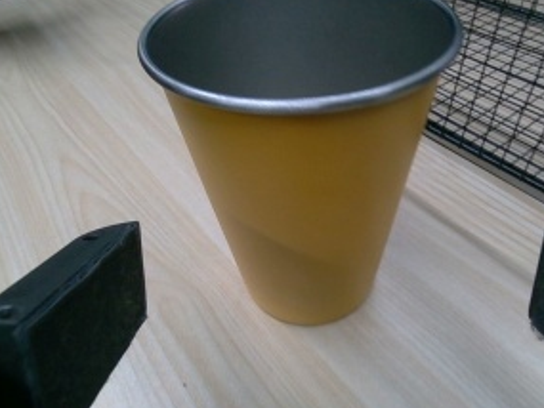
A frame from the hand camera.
1. Need to know the nearer one: the cup near (306, 168) or point (453, 317).
cup near (306, 168)
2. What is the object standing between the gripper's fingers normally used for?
It is normally used for holding drinks.
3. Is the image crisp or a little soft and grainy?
The image is a little soft and grainy.
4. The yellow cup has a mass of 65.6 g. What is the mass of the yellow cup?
The yellow cup has a mass of 65.6 g.
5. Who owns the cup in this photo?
I can't tell from the photo who owns the cup.
